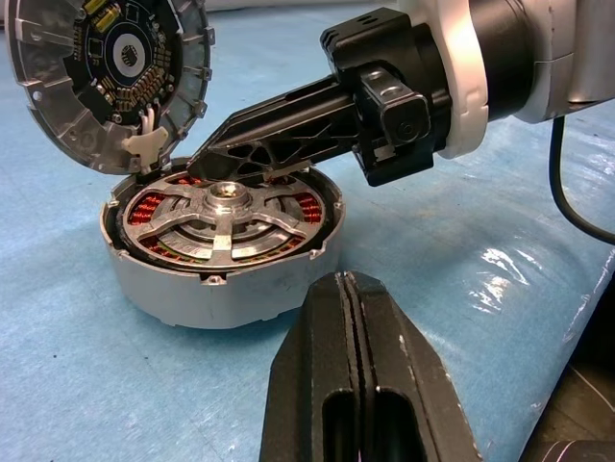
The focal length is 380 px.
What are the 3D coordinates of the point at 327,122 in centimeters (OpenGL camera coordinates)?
(0.7, 4.1, -13.8)

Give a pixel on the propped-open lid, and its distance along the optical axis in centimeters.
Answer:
(107, 78), 13.3 centimeters

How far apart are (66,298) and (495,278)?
0.209m

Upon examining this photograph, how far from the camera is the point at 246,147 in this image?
0.465 feet

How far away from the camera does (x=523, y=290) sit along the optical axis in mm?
194

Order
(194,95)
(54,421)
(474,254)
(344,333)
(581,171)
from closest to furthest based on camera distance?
1. (344,333)
2. (54,421)
3. (194,95)
4. (474,254)
5. (581,171)

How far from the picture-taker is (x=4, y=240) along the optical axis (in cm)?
19.5

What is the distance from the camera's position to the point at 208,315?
0.139m

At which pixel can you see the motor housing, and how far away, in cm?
(216,290), 13.4 cm

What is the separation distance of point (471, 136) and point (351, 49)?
0.053 m

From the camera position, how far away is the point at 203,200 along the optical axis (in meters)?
0.153

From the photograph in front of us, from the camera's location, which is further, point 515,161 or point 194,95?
point 515,161

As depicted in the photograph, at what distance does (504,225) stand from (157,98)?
0.207m

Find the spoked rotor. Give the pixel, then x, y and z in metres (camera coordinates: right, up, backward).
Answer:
(226, 219), at (-0.032, 0.006, -0.147)

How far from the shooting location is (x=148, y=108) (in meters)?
0.152

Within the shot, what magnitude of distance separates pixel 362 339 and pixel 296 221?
0.087 m

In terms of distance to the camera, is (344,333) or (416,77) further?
(416,77)

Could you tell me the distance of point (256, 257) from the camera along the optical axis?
0.459ft

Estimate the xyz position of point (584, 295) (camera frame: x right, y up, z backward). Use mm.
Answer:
(143, -31, -196)

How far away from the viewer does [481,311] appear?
0.181 metres
